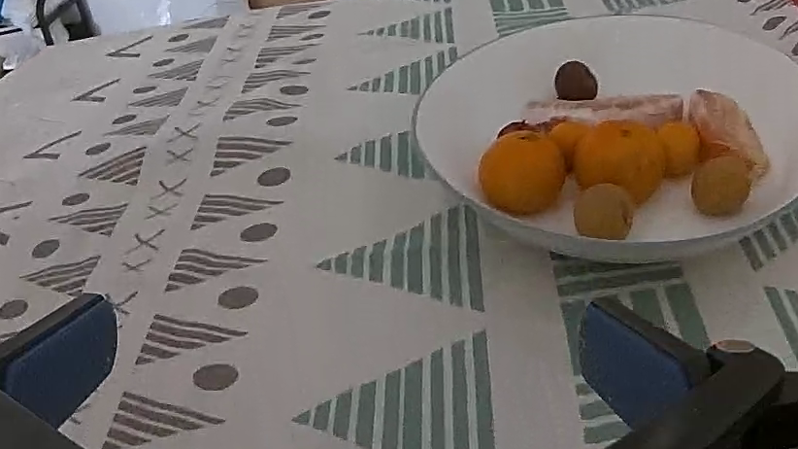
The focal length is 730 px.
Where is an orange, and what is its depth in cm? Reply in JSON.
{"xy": [524, 163], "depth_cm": 31.1}
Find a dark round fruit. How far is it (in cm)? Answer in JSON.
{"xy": [573, 80], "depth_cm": 38.5}
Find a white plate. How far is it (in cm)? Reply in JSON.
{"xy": [632, 53], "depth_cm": 39.4}
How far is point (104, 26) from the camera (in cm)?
205.5
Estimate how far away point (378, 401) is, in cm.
25.5
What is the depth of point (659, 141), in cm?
30.6
